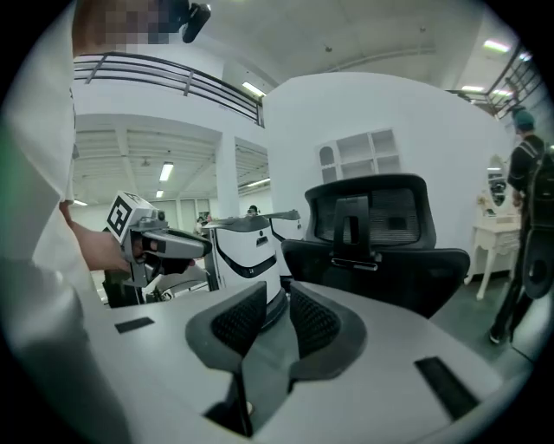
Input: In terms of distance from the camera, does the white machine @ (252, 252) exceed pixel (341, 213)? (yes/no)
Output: Yes.
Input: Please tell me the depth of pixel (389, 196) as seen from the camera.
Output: 0.22 metres.
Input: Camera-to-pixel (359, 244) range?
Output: 0.21 metres.
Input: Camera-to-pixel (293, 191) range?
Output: 2.10 metres.
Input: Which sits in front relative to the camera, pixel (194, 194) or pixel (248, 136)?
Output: Pixel (248, 136).
